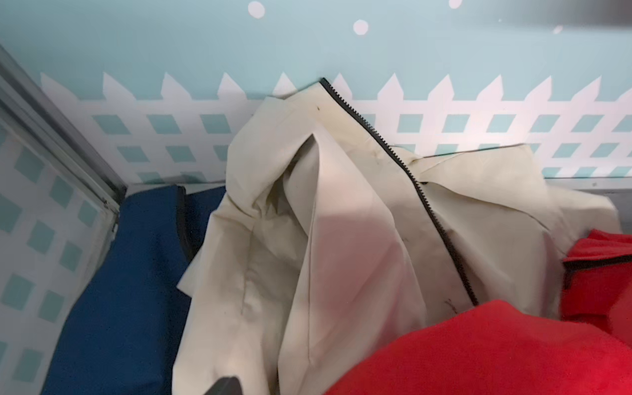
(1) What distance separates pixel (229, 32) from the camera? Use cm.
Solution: 32.8
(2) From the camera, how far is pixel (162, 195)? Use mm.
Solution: 440
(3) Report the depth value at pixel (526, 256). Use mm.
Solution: 335
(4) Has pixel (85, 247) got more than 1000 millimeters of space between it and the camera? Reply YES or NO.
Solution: NO
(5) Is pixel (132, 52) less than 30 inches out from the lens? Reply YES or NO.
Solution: YES
